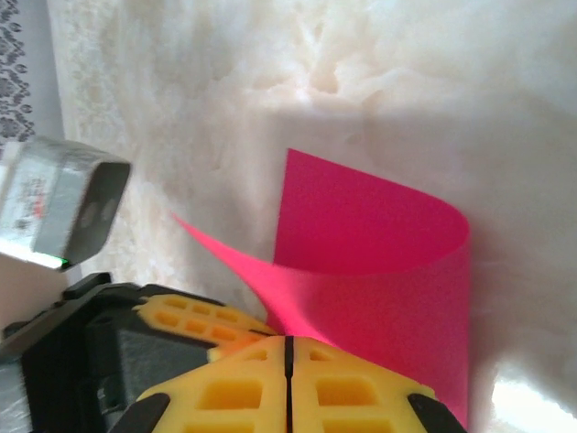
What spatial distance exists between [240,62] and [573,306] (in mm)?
150

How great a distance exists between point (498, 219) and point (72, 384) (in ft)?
0.480

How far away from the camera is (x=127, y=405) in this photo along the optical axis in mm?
130

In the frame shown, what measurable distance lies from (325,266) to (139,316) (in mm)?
75

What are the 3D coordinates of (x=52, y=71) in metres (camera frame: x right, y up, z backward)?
(-0.376, 0.231, -0.570)

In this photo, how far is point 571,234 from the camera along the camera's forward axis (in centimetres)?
7.6

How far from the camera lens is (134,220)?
320mm

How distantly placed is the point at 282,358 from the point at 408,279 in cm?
4.1

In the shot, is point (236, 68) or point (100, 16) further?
point (100, 16)

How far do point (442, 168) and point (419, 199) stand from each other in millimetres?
10

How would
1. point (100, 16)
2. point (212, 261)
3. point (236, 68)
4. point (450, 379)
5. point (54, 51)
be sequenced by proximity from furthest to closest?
point (54, 51), point (100, 16), point (212, 261), point (236, 68), point (450, 379)

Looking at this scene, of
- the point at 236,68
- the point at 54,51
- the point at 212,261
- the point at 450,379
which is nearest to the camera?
the point at 450,379

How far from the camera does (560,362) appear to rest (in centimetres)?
8.0

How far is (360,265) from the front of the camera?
0.120 meters

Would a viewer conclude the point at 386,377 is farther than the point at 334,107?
No

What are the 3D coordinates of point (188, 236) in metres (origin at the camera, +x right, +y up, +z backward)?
(-0.064, -0.013, -0.231)

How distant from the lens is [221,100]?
7.09 inches

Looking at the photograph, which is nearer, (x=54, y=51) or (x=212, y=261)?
(x=212, y=261)

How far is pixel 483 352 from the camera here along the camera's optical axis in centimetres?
9.4

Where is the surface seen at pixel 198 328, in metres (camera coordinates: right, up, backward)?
(-0.038, -0.047, -0.150)

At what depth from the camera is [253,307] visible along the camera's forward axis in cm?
18.0

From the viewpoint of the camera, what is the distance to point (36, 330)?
0.118m

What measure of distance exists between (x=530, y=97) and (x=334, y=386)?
0.075m
